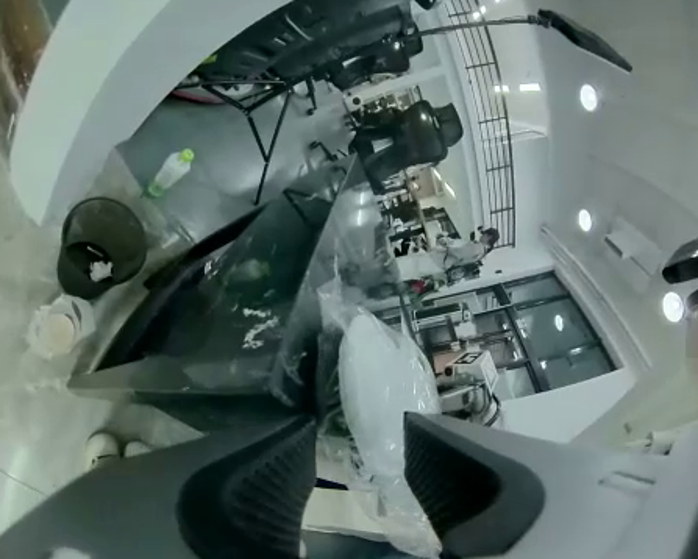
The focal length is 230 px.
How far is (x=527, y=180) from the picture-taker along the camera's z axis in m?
5.128

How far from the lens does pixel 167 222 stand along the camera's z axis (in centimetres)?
64.4

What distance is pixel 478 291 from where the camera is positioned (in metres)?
6.139

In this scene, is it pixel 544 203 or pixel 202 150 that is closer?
pixel 202 150

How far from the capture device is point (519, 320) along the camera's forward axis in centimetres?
494.9

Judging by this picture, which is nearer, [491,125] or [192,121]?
[192,121]

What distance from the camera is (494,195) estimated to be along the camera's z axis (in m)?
5.566

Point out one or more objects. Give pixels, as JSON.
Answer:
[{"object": "bag", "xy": [381, 384]}]

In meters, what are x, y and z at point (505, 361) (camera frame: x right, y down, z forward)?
(3.447, 1.767, 4.395)

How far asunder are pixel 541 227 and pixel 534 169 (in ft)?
5.980

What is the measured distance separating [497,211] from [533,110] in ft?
9.330

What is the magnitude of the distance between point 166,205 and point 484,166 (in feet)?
21.360

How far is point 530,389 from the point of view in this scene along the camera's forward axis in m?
3.782

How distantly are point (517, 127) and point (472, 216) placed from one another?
266.6 centimetres

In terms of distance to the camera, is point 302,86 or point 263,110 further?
point 302,86

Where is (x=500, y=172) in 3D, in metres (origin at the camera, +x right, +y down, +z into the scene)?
(3.833, -2.814, 5.165)

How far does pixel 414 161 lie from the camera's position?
1623 millimetres

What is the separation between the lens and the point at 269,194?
3.996 ft
